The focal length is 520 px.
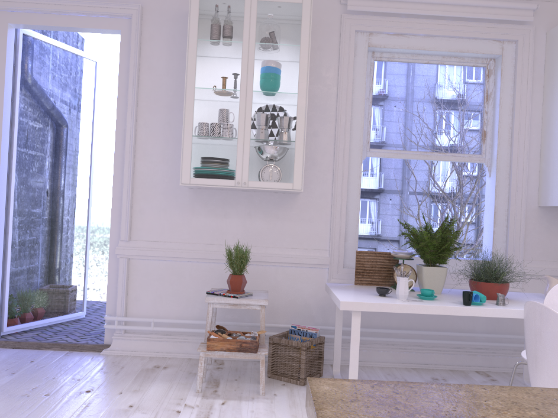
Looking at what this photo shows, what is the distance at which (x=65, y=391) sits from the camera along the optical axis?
9.86ft

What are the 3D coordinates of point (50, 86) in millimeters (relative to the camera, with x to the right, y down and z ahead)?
(-1912, -1025, 4400)

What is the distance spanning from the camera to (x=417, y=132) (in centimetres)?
407

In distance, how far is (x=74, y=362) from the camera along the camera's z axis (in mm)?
3570

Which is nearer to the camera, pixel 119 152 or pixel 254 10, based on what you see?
pixel 254 10

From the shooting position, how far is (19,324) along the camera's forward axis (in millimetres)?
4219

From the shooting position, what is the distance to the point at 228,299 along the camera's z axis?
3297 mm

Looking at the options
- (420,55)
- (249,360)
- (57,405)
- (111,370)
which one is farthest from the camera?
(420,55)

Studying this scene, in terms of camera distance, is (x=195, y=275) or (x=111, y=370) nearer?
(x=111, y=370)

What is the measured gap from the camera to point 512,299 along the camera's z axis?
3.28 meters

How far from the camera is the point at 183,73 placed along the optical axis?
3878 mm

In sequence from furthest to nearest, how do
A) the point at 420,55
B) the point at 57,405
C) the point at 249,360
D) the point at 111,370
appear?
the point at 420,55
the point at 249,360
the point at 111,370
the point at 57,405

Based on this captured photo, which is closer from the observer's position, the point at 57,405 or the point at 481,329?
the point at 57,405

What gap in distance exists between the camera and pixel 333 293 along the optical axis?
3180 mm

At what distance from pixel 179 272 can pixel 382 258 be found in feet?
4.84

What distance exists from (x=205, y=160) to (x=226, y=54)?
0.72 m

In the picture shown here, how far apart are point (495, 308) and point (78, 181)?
11.8 ft

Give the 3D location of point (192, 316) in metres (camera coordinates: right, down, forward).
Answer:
(-0.64, 0.79, 3.87)

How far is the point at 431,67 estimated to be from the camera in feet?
13.4

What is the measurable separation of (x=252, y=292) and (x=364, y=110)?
1.61 m

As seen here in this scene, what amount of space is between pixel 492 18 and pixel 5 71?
3.61 m

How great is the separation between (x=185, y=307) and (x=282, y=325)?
0.73 metres

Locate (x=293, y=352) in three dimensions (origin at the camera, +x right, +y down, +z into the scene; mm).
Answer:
(91, 919, 3364)
